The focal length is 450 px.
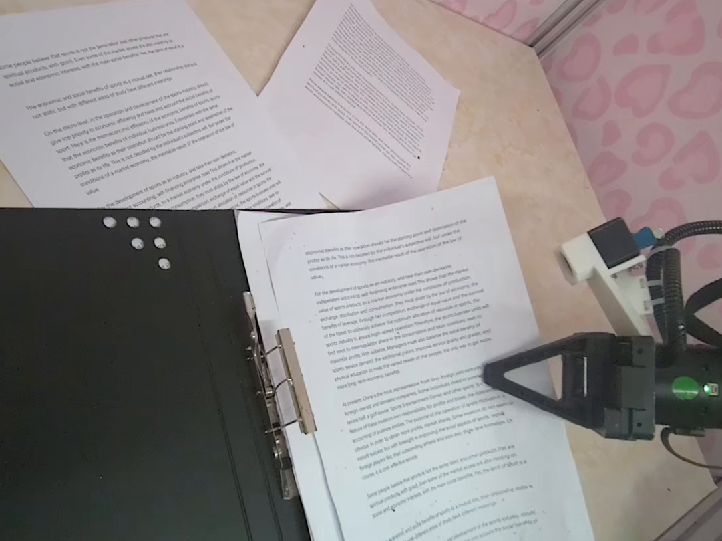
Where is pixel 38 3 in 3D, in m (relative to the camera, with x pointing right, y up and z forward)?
(-0.234, 0.180, 0.316)

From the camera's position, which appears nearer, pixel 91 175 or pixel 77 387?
pixel 77 387

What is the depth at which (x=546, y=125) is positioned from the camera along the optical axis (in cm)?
77.4

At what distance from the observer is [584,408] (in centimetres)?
34.5

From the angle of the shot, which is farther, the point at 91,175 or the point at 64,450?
the point at 91,175

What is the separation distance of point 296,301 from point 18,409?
191 mm

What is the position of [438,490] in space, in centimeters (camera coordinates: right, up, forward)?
(6.1, -16.8, 35.8)

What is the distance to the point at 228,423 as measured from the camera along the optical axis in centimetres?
27.6

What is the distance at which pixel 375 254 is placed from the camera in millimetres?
410

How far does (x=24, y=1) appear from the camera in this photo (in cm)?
30.9

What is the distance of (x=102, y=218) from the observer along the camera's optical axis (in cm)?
28.0

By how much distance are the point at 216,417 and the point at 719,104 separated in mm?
804

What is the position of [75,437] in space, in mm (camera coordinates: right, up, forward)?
(-157, -86, 222)

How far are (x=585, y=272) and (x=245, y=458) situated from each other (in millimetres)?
279

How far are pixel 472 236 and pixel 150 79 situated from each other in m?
0.31

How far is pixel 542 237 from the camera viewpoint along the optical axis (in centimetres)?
62.8

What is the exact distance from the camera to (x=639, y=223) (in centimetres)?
79.1

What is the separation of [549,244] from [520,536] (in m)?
0.36

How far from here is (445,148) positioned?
56.5 cm

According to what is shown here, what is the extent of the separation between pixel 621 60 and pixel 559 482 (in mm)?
666

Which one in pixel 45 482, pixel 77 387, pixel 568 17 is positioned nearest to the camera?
pixel 45 482

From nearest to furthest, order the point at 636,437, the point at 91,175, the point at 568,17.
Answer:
the point at 91,175, the point at 636,437, the point at 568,17

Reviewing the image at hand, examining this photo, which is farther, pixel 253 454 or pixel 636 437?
pixel 636 437
